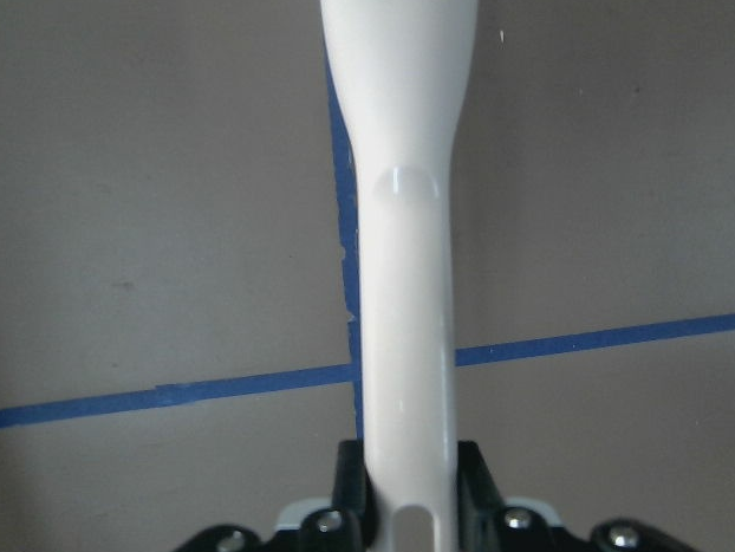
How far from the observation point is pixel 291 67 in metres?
0.245

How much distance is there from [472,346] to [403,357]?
0.540ft

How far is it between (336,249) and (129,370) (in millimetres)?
116

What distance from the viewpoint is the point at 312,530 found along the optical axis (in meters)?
0.110

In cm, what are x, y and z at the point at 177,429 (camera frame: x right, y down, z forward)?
(-9.5, 7.7, 27.6)

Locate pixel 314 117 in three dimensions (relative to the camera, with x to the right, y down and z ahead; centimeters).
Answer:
(-2.4, -7.3, 25.1)

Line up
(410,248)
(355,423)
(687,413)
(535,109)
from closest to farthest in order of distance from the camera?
(410,248) → (535,109) → (355,423) → (687,413)

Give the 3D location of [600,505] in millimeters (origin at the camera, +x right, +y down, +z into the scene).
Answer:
(138, 136, 323)

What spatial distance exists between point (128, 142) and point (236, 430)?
0.489 ft

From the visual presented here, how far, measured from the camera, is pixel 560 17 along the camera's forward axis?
0.852 feet

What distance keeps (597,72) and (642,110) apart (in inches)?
1.25

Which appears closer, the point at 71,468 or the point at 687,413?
the point at 71,468

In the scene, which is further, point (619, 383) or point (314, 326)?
point (619, 383)

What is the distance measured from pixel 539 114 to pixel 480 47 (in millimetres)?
44

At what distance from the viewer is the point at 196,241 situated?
0.258 meters

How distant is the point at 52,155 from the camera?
24.1 centimetres

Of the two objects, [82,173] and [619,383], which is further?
[619,383]

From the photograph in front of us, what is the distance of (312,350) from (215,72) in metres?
0.138

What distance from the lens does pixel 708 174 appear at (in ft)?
0.946

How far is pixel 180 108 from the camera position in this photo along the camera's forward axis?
24.4 centimetres

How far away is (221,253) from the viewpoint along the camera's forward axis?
10.23 inches

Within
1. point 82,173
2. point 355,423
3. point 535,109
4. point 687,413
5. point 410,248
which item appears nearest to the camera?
point 410,248

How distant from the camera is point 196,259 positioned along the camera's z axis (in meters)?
0.259
